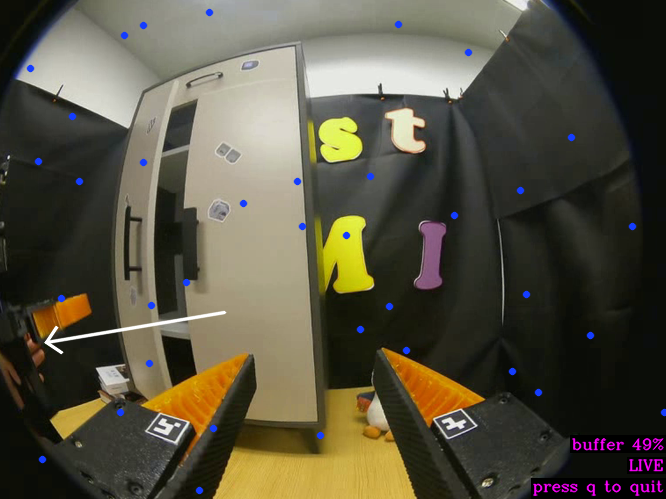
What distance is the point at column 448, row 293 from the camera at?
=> About 98.6 cm.
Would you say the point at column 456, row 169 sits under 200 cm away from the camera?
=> Yes.
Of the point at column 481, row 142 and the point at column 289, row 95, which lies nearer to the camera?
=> The point at column 289, row 95.
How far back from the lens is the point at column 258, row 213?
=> About 47.0 cm.
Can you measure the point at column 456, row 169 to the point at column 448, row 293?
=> About 60.7 cm.
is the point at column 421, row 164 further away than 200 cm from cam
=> No.
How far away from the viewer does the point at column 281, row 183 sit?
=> About 47.1 cm.
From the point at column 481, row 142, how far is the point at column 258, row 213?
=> About 115.5 cm.
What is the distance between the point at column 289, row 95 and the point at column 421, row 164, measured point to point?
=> About 70.8 cm.
